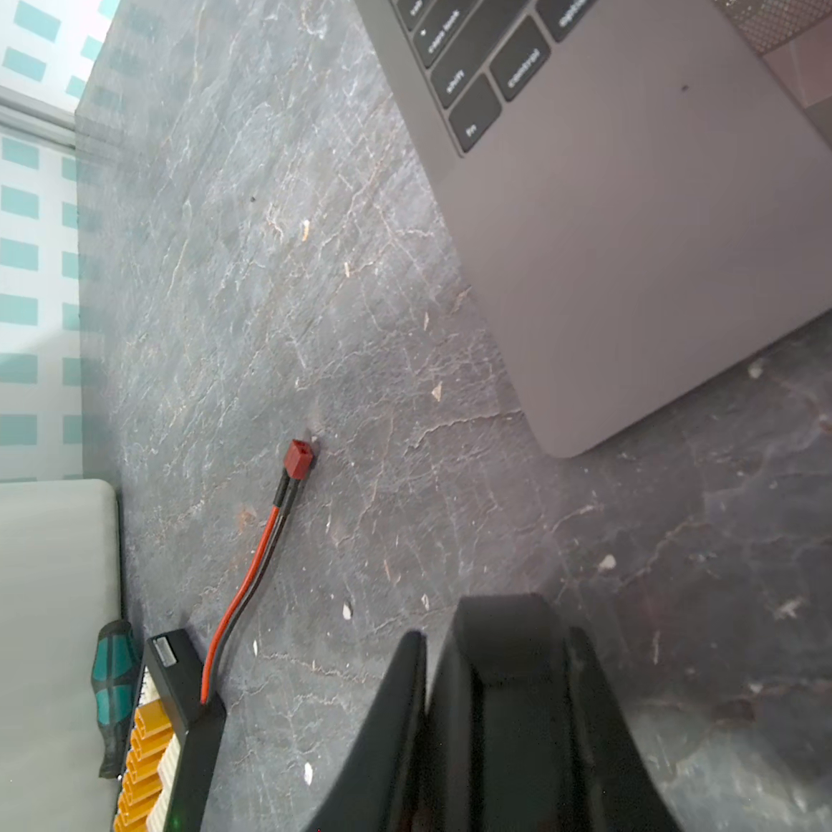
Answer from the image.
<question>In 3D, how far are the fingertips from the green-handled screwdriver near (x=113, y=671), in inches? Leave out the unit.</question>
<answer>13.1</answer>
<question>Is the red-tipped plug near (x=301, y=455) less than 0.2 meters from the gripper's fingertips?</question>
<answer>yes</answer>
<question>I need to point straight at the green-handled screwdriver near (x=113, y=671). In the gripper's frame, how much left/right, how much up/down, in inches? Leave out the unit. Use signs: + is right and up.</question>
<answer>-9.3, -7.7</answer>
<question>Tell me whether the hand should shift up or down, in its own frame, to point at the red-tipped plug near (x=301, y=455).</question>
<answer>down</answer>
